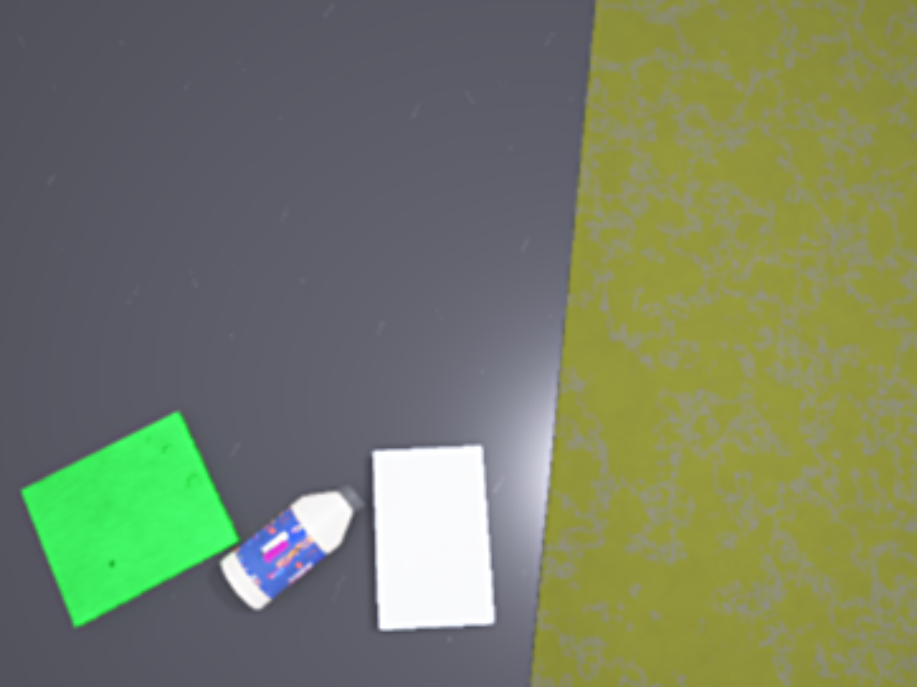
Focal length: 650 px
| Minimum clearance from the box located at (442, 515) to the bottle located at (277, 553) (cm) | 1 |
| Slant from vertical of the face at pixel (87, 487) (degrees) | 90 |
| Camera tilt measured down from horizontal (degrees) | 71 |
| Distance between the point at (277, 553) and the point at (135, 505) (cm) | 17 |
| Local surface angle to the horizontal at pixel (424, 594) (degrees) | 0 |
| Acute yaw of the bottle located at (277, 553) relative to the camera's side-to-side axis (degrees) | 40 |
